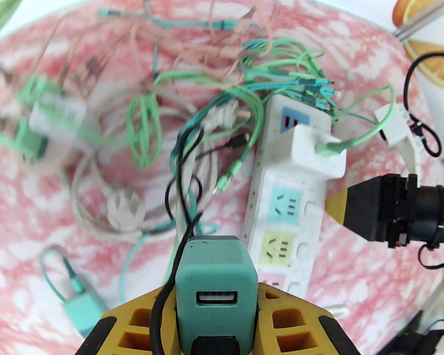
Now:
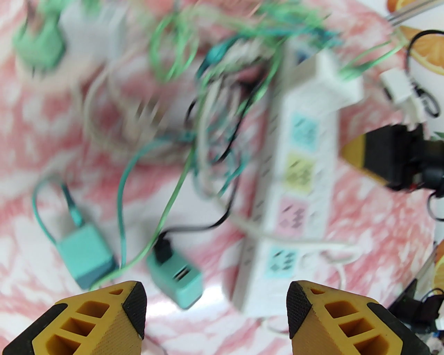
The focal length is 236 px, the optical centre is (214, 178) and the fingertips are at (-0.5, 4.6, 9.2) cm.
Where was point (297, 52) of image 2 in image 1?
[282, 111]
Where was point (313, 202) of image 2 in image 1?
[292, 272]
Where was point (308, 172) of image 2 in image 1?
[288, 245]
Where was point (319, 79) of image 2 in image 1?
[295, 161]
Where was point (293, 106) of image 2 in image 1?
[272, 182]
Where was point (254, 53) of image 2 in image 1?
[230, 120]
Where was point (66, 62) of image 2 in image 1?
[50, 151]
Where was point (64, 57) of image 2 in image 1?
[47, 147]
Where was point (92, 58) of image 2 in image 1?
[71, 148]
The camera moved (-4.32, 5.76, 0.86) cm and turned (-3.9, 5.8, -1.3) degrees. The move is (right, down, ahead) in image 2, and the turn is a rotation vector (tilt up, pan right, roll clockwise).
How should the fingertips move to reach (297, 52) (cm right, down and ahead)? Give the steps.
Same point in image 1: (282, 111)
Lens distortion: too large to triangulate
Depth by eye ~ 21.8 cm
Right of the camera ~ 9.1 cm
Down from the camera ~ -13.9 cm
Offset = (right, down, depth) - fingertips = (9.1, -13.9, 21.8) - (-0.5, 4.6, 9.2) = (9.6, -18.5, 12.6) cm
Between the fingers? no
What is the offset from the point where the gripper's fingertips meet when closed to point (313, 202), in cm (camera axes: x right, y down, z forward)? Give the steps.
Same point in image 1: (292, 272)
Lens distortion: too large to triangulate
Depth by eye ~ 21.3 cm
Right of the camera ~ 9.6 cm
Down from the camera ~ 2.3 cm
Offset = (right, down, depth) - fingertips = (9.6, 2.3, 21.3) - (-0.5, 4.6, 9.2) = (10.1, -2.3, 12.1) cm
Between the fingers? no
